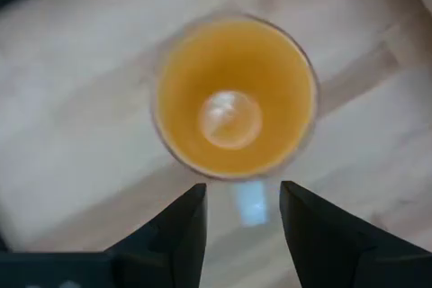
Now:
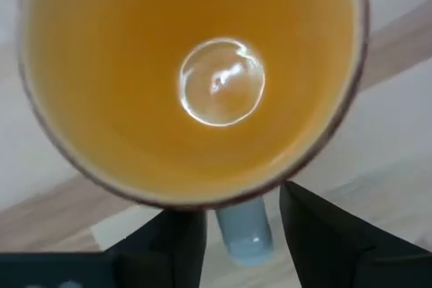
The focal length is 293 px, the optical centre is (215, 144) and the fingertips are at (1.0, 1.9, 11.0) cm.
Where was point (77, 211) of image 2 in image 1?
[134, 212]
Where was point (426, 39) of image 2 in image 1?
[357, 83]
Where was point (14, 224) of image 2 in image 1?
[80, 227]
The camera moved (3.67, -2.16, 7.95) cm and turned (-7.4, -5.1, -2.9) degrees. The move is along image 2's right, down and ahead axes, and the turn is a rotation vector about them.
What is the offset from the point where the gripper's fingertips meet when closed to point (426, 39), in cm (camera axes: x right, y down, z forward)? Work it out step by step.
Same point in image 1: (357, 83)
Lens distortion: small
With the camera's turn undone = (357, 83) rotated by (7.4, 5.1, 2.9) degrees = (401, 47)
Parallax in x = 401 - 426 = -25 px
Pixels from centre = 401 - 215 = 186 px
Depth = (focal length × move right - pixels from centre × move ahead) / parallax = (293 × 3.67 - 186 × 7.95) / (-25) = (1075.31 - 1478.7) / (-25) = -403.39 / (-25) = 16.1 cm
Right of the camera ≈ 11.8 cm
Down from the camera ≈ -5.8 cm
Offset = (right, down, depth) - fingertips = (11.8, -5.8, 16.1) - (1.0, 1.9, 11.0) = (10.8, -7.7, 5.1) cm
Would the fingertips close on that exact spot? no
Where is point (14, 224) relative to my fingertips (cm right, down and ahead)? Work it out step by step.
Same point in image 1: (80, 227)
Lens distortion: small
With the camera's turn undone = (80, 227) rotated by (7.4, 5.1, 2.9) degrees = (111, 179)
Parallax in x = 111 - 14 = 97 px
Pixels from centre = 111 - 215 = -104 px
Depth = (focal length × move right - pixels from centre × move ahead) / parallax = (293 × 3.67 - (-104) × 7.95) / 97 = (1075.31 - (-826.8)) / 97 = 1902.11 / 97 = 19.6 cm
Right of the camera ≈ -13.6 cm
Down from the camera ≈ 5.5 cm
Offset = (right, down, depth) - fingertips = (-13.6, 5.5, 19.6) - (1.0, 1.9, 11.0) = (-14.6, 3.6, 8.6) cm
Would the fingertips close on that exact spot? no
